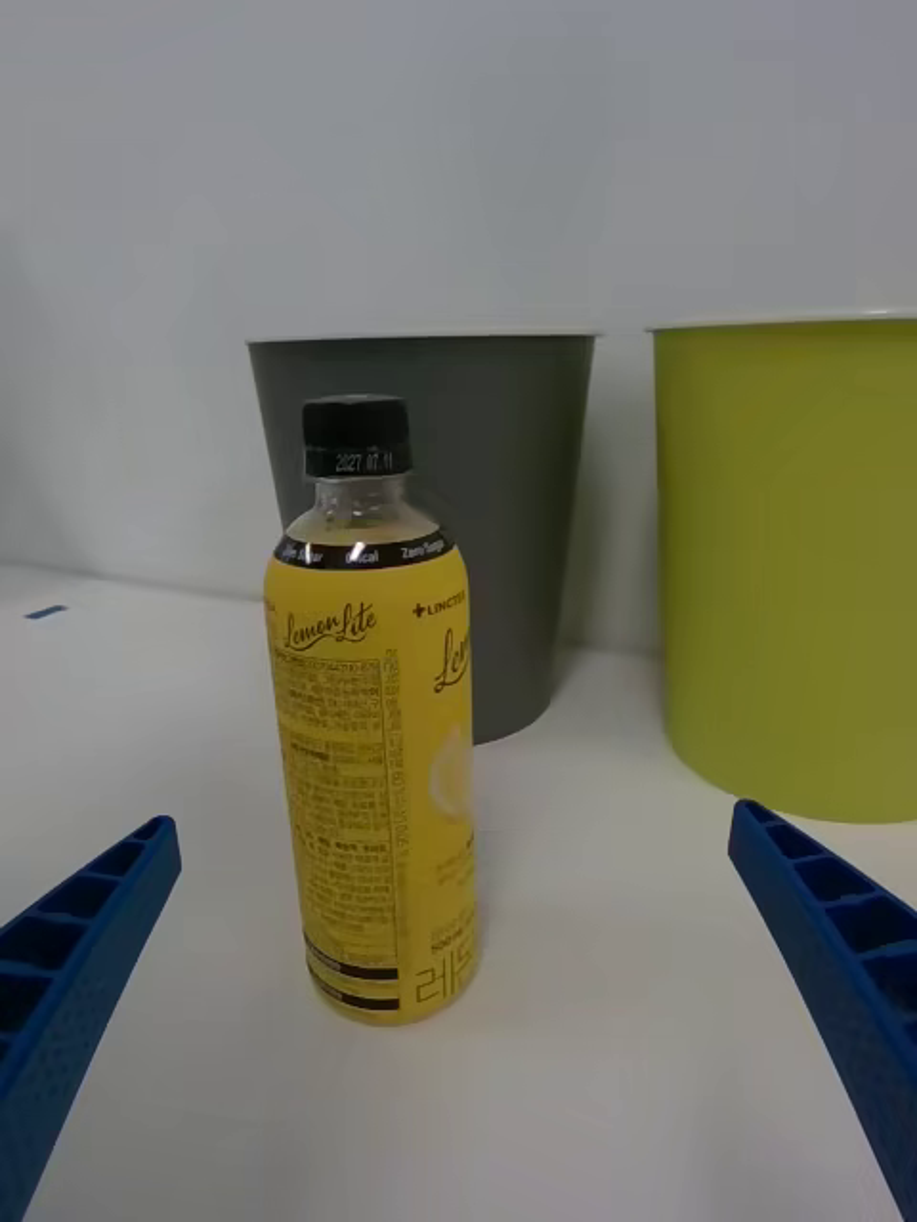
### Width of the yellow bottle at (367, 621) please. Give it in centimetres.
5.9 centimetres

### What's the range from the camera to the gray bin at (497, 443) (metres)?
0.371 metres

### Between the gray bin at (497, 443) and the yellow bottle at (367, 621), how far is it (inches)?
7.6 inches

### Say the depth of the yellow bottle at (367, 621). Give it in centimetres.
20.4 centimetres

